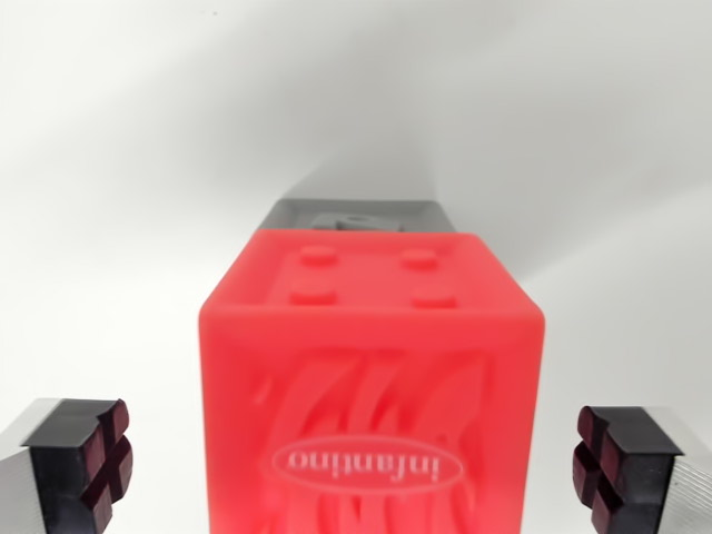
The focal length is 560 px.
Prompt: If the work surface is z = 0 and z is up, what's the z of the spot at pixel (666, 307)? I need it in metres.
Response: 0.000 metres

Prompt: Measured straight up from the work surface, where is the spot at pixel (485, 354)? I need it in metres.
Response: 0.105 metres

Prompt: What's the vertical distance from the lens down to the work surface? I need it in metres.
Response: 0.187 metres

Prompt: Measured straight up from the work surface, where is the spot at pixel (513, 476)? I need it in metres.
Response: 0.105 metres

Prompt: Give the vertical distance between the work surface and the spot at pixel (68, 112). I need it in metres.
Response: 0.000 metres

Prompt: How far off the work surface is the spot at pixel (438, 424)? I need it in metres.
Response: 0.106 metres

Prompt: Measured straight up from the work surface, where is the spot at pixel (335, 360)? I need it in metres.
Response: 0.104 metres

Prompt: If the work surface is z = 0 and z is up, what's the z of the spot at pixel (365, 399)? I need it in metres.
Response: 0.105 metres

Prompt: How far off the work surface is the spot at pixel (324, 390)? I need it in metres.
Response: 0.105 metres

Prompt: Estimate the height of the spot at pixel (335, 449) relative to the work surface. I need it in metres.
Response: 0.106 metres

